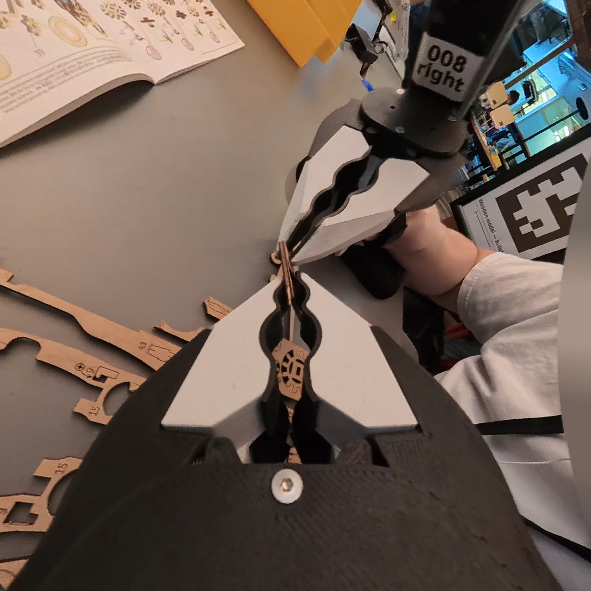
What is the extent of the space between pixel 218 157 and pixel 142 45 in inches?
3.23

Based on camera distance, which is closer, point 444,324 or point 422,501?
point 422,501

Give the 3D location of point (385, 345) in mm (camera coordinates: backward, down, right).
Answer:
(-87, 17, 30)

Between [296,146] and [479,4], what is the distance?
181mm

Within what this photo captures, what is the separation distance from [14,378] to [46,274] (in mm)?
43

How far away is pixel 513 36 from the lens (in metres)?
4.077

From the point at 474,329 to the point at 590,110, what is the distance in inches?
257.48

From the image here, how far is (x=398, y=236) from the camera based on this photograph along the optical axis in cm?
18.6

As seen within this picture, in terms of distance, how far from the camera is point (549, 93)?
4.385 meters

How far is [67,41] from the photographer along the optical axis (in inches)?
5.38

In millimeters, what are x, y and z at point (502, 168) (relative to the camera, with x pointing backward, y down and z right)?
(-4124, -1955, 3184)

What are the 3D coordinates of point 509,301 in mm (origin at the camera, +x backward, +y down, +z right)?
(-317, 7, 255)

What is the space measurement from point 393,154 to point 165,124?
0.155 m

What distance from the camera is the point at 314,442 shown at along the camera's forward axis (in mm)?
172

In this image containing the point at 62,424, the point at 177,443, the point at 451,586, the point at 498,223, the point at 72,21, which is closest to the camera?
the point at 451,586

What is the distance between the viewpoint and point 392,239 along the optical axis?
0.189 m

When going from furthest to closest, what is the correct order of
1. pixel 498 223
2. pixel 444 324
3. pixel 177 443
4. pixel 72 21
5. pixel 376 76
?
pixel 444 324 → pixel 376 76 → pixel 498 223 → pixel 72 21 → pixel 177 443

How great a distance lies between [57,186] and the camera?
0.420ft

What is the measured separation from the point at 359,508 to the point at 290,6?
450mm

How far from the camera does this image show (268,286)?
120 mm

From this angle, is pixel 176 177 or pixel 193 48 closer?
pixel 176 177

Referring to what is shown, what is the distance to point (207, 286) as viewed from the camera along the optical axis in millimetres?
165

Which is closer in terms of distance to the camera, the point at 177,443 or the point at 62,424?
the point at 177,443
